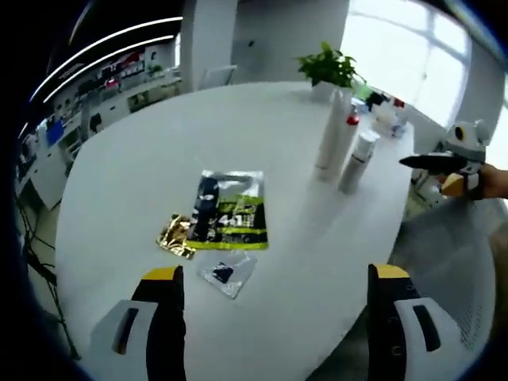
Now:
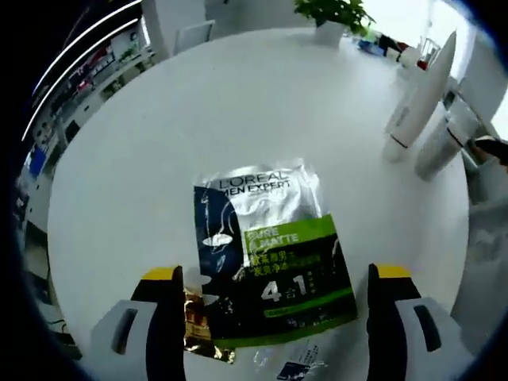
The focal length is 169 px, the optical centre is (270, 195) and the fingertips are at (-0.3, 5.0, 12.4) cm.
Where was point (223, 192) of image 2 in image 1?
[216, 179]
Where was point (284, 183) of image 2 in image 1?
[246, 180]
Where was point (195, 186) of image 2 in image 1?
[202, 175]
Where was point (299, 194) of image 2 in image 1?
[252, 185]
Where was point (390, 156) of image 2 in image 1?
[316, 176]
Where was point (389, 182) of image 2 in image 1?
[310, 189]
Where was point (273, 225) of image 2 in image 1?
[235, 194]
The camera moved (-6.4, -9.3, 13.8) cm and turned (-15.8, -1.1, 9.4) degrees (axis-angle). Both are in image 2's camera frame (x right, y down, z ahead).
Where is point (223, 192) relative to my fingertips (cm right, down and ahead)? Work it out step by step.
In image 1: (216, 179)
Lens distortion: small
With the camera's turn undone = (216, 179) rotated by (15.8, 1.1, -9.4) degrees = (211, 140)
Parallax in y = 140 - 192 = -52 px
Pixels from centre = 140 - 195 = -55 px
Depth = (focal length × move down - pixels from centre × move ahead) / parallax = (169 × (-9.3) - (-55) × 13.8) / (-52) = (-1571.7 - (-759)) / (-52) = -812.7 / (-52) = 15.6 cm
Right of the camera ≈ -4.5 cm
Down from the camera ≈ -0.3 cm
Offset = (right, down, depth) - fingertips = (-4.5, -0.3, 15.6) - (-0.3, 5.0, 12.4) = (-4.2, -5.3, 3.2) cm
Is that point where the fingertips would close? no
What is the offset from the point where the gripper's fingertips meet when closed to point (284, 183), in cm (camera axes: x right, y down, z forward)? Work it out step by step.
In image 1: (246, 180)
Lens distortion: small
With the camera's turn undone = (246, 180) rotated by (15.8, 1.1, -9.4) degrees = (242, 135)
Parallax in y = 135 - 183 = -48 px
Pixels from centre = 135 - 195 = -60 px
Depth = (focal length × move down - pixels from centre × move ahead) / parallax = (169 × (-9.3) - (-60) × 13.8) / (-48) = (-1571.7 - (-828)) / (-48) = -743.7 / (-48) = 15.5 cm
Right of the camera = (x - centre x) × depth / focal length = (284 - 270) × 15.5 / 169 = 1.3 cm
Down from the camera = (y - centre y) × depth / focal length = (183 - 195) × 15.5 / 169 = -1.1 cm
Offset = (right, down, depth) - fingertips = (1.3, -1.1, 15.5) - (-0.3, 5.0, 12.4) = (1.6, -6.1, 3.1) cm
Is that point where the fingertips would close? no
